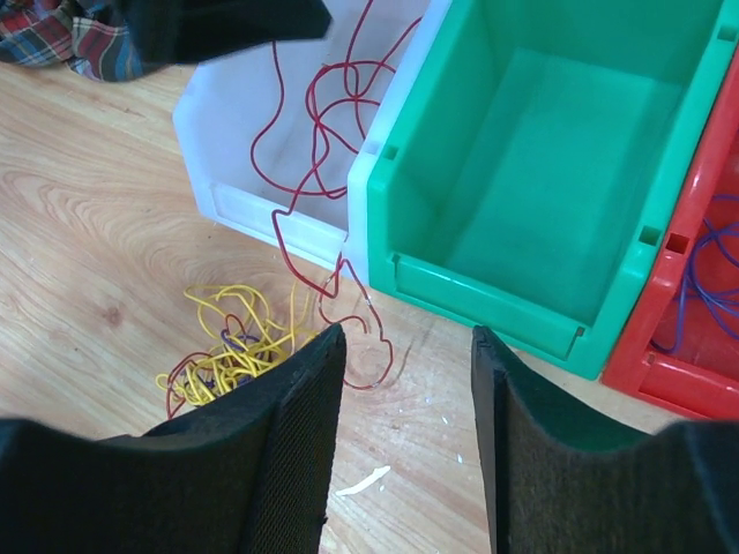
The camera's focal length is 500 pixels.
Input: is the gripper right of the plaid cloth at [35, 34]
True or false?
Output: true
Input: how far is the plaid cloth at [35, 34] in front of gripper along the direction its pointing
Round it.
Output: 0.30 m
